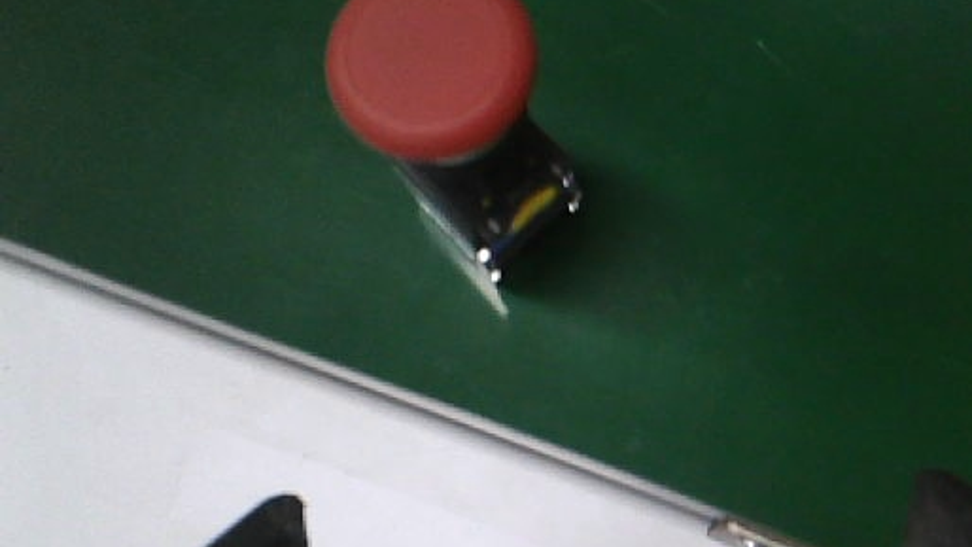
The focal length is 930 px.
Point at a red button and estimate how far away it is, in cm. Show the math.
Location: (430, 44)
Endpoints: (328, 59), (536, 59)
Apparent span = 536 - 328 = 208 px
Physical span ≈ 3.5 cm
Depth = focal length * physical span / apparent span = 930 * 3.5 / 208 = 15.6 cm
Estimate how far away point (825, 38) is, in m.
0.246
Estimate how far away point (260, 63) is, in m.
0.251
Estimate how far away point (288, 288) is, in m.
0.233
